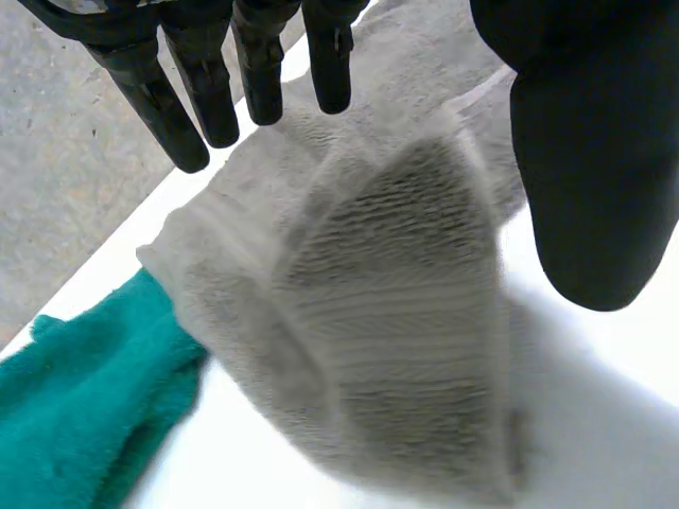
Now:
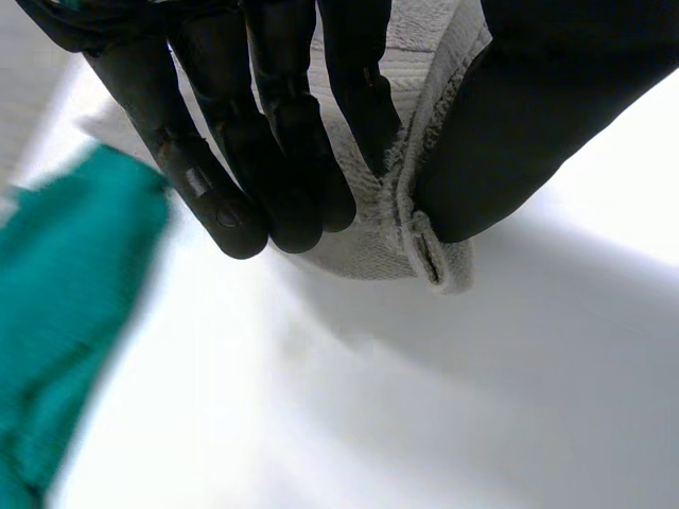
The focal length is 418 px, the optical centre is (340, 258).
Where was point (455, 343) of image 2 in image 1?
out of view
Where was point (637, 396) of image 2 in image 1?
out of view
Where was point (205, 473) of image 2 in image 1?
out of view
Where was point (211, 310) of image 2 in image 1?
out of view
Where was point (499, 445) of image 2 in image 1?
out of view
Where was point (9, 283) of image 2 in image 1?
out of view
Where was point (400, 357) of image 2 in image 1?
out of view
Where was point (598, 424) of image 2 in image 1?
out of view
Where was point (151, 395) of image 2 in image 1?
out of view
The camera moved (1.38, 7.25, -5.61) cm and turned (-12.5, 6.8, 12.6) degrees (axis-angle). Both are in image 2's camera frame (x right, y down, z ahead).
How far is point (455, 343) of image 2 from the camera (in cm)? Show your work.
In image 1: out of view, so can't triangulate
Depth by eye ≈ 19.3 cm
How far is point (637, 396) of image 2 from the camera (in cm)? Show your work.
In image 1: out of view, so can't triangulate
Depth by eye ≈ 16.5 cm
